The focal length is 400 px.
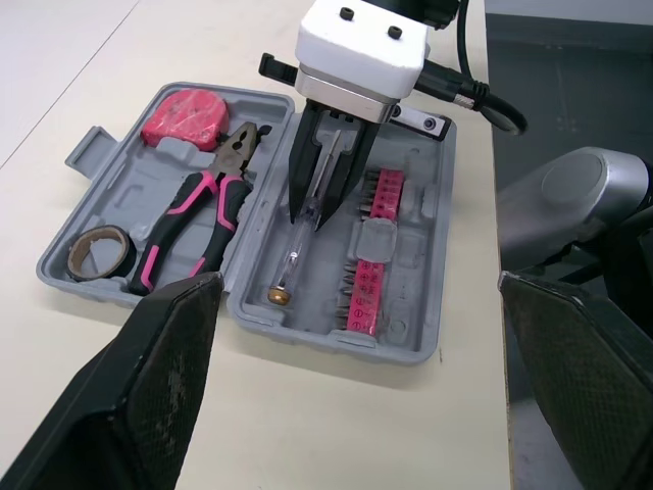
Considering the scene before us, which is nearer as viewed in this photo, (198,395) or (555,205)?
(198,395)

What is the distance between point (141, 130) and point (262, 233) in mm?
148

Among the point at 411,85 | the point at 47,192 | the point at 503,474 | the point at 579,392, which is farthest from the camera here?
the point at 47,192

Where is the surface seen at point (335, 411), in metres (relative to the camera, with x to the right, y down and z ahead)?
(0.003, 0.091, 0.218)

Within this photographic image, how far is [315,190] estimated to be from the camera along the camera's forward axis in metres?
0.250

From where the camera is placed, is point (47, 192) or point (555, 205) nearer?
point (47, 192)

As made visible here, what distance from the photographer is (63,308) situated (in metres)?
0.251

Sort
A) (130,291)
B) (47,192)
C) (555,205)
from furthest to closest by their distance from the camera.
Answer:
(555,205), (47,192), (130,291)

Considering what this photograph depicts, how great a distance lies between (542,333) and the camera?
8.3 centimetres

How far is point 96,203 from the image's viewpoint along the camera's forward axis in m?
0.279

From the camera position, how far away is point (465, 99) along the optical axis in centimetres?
18.2

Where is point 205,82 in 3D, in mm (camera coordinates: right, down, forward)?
(-115, -152, 370)

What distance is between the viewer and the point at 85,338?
0.792 feet

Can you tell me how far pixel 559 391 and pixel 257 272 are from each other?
0.633 ft

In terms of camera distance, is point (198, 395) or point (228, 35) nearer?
point (198, 395)

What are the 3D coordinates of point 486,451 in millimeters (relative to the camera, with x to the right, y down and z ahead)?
(83, 109, 211)

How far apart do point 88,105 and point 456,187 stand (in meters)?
0.331

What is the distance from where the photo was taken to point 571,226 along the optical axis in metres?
0.366

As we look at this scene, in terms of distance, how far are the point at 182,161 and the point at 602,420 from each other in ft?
0.976

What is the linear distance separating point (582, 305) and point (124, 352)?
79 mm

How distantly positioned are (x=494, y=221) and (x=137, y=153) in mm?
273

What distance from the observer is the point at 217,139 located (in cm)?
31.6

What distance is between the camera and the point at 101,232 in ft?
0.875
